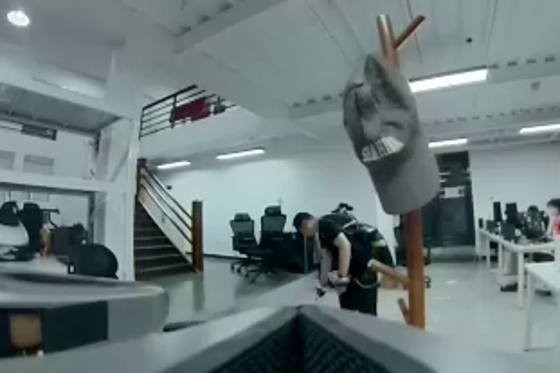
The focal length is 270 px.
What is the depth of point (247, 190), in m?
4.882
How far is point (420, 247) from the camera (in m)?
0.472
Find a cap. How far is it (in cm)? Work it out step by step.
Location: (380, 116)
Edge pixels: (353, 145), (419, 122)
Size in pixels = √((419 - 353)² + (145 - 122)²) = 70 px
Actual size ≈ 11.5 cm
Depth = focal length × actual size / size in pixels = 270 × 11.5 / 70 = 44.4 cm
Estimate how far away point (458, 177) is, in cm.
451.2
